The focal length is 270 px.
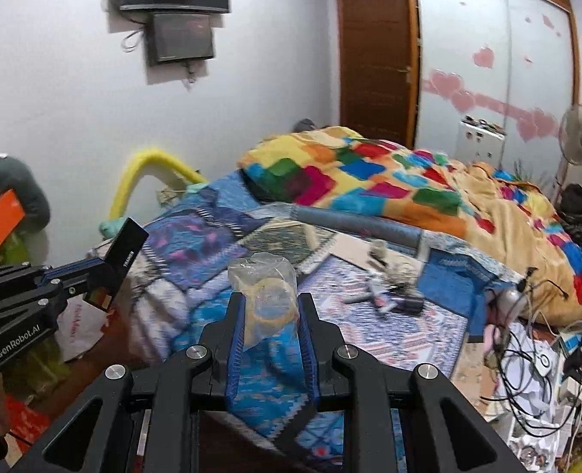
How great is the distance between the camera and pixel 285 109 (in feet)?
6.727

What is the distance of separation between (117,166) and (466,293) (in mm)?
1366

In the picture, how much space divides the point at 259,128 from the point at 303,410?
6.050ft

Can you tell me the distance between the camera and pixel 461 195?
2.872 feet

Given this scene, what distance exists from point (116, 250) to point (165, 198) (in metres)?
1.284

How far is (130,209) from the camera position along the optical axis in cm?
114.6

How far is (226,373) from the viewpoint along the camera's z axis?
0.223 ft

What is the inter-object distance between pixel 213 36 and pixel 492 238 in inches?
60.77

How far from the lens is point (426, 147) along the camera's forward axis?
190.0 cm

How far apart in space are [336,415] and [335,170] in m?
0.748

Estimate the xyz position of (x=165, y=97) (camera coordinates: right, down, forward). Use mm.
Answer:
(-621, -716, 1110)

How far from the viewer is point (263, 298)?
4.75 inches

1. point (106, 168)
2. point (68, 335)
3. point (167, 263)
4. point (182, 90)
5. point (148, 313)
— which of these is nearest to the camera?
point (148, 313)

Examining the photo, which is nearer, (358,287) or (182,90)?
(358,287)

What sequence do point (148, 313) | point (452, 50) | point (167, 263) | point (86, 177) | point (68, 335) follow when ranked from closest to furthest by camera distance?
point (148, 313)
point (167, 263)
point (68, 335)
point (86, 177)
point (452, 50)

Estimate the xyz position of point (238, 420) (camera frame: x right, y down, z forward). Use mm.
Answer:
(-80, 307, 360)

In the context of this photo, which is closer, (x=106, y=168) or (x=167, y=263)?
(x=167, y=263)

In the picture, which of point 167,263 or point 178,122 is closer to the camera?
point 167,263

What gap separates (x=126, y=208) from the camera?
112.0 cm

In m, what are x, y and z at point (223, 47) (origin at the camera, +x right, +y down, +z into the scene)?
(-0.384, -1.155, 1.279)

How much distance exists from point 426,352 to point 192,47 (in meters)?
1.502

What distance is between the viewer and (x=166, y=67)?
3.401 feet

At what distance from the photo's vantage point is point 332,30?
221.6 centimetres
